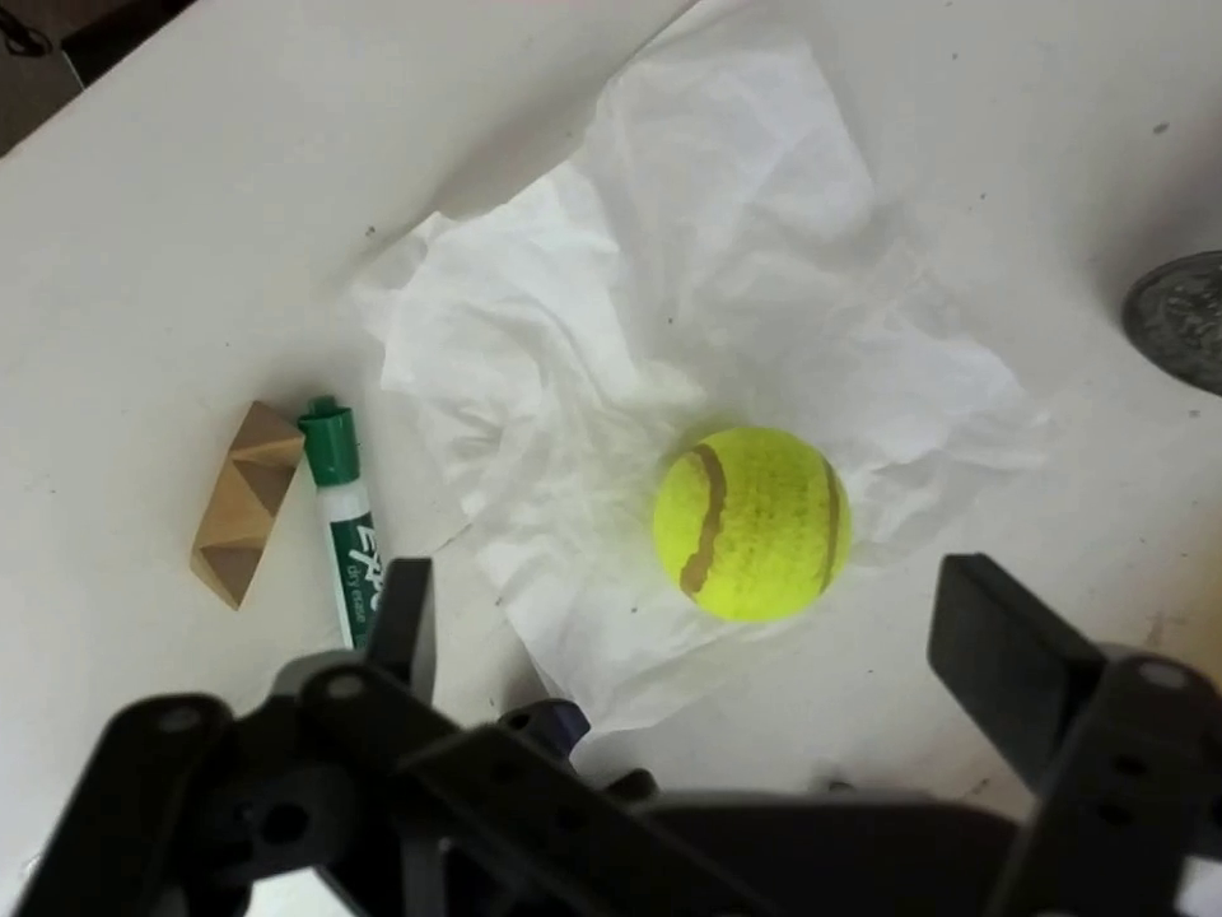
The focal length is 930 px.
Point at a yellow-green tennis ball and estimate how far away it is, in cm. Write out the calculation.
Location: (752, 524)
Endpoints: (652, 525), (849, 525)
Span in the image = 849 - 652 = 197 px
Actual span: about 6.0 cm
Distance from the camera = focal length * actual span / span in the image = 930 * 6.0 / 197 = 28.3 cm
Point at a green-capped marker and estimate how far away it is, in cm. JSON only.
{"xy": [350, 549], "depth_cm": 30.5}
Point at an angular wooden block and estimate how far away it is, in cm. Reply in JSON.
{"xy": [243, 510], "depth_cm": 29.5}
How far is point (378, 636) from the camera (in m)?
0.13
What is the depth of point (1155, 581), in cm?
36.4
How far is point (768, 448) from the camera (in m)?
0.29
